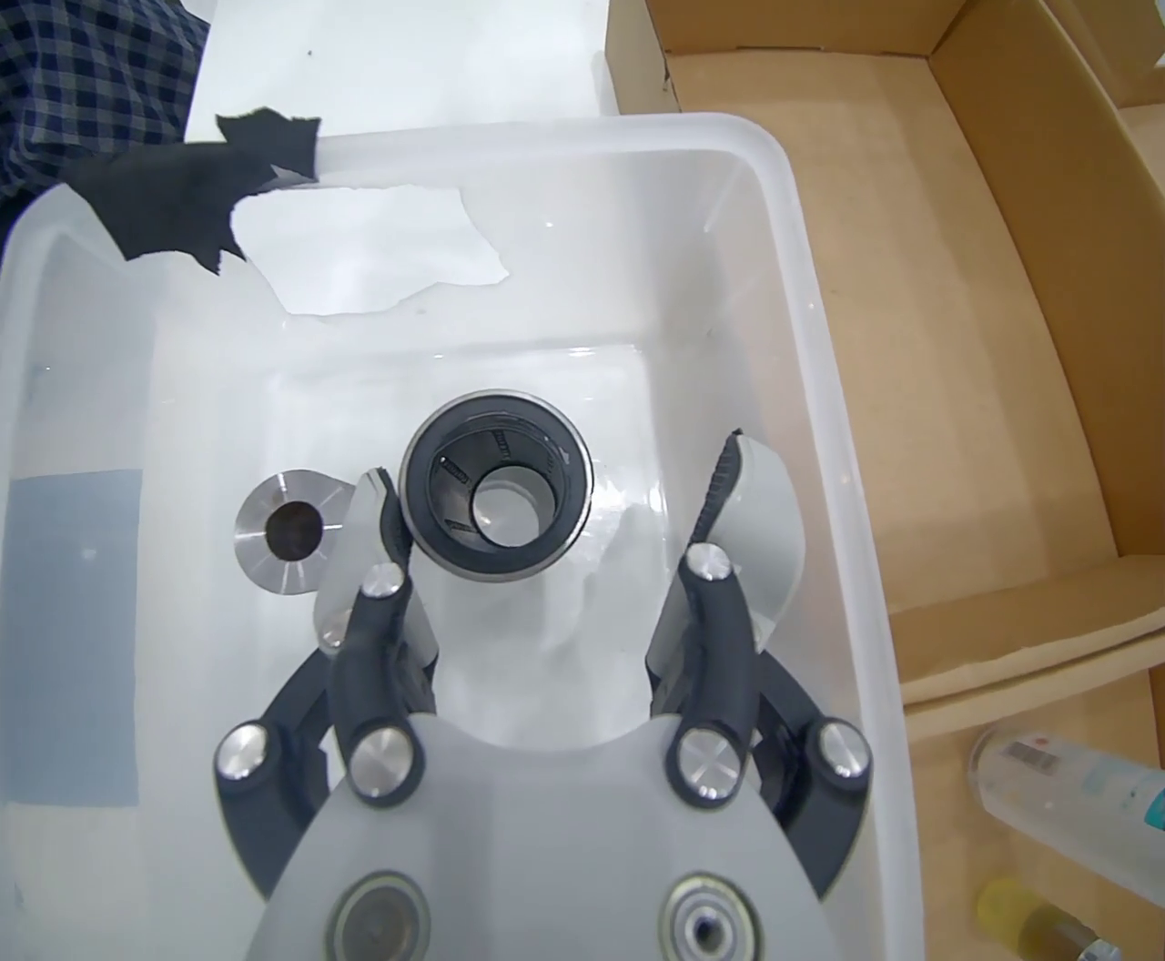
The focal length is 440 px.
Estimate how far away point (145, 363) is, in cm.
14.8
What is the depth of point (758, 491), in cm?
9.3
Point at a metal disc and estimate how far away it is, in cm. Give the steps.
Pixel: (286, 535)
Edge pixels: (264, 588), (307, 470)
Span in pixels = √((307 − 264)² + (588 − 470)²) = 126 px
Actual span ≈ 3.7 cm
Distance from the camera = focal length × actual span ÷ span in pixels = 440 × 3.7 ÷ 126 = 12.9 cm
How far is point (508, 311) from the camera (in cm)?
17.0
